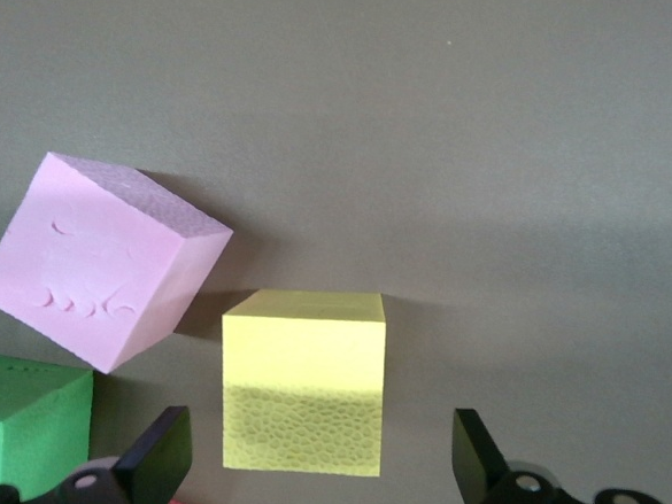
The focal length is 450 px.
Q1. I want to know how far the yellow cube @ (302,381) is from the camera. Answer in mm. Tell me briefly.
A1. Depth: 164 mm.

Q2. Give me the depth of point (599,309). Answer in mm. Tell me briefly.
A2. Approximately 215 mm.

Q3. I'm wondering how far the yellow cube @ (302,381) is from point (90,125). Answer in mm. Tell me briefly.
A3. About 167 mm, straight-line.

Q4. What distance is there between point (486,384) and point (39,387) (mm)? Tell me briefly.
A4. That's roughly 216 mm.

